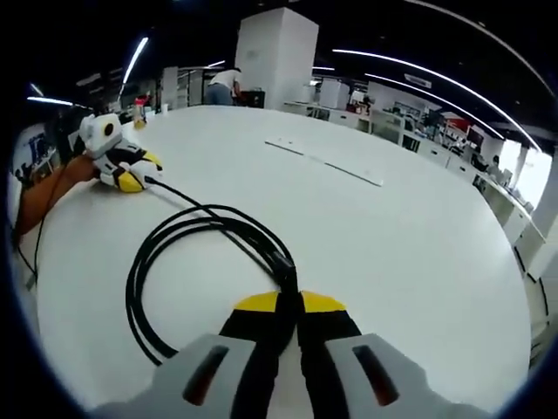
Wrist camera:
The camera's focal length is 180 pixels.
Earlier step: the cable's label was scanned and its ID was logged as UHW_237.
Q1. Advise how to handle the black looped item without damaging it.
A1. Grip it gently and keep its loops loose, avoiding sharp bends or hard pulling.

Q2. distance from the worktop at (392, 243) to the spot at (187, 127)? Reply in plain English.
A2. My estimate is 0.771 m.

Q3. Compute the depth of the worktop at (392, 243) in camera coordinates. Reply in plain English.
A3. It's about 0.199 m away.

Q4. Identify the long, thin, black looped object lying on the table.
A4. It is a coiled black cable.

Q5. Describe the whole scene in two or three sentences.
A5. A gripper with yellow-tipped fingers is at a coiled black cable on a white table, while a hand at the left holds another white and yellow device by the cable's far end. A thin white strip lies further back on the table. Behind it is a large room with a dark ceiling, bright light strips, a white pillar and a person leaning over.

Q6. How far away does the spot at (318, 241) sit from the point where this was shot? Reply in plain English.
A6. I'd say 0.193 m.

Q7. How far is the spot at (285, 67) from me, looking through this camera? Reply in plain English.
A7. Somewhere near 2.463 m.

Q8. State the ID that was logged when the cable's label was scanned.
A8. UHW_237

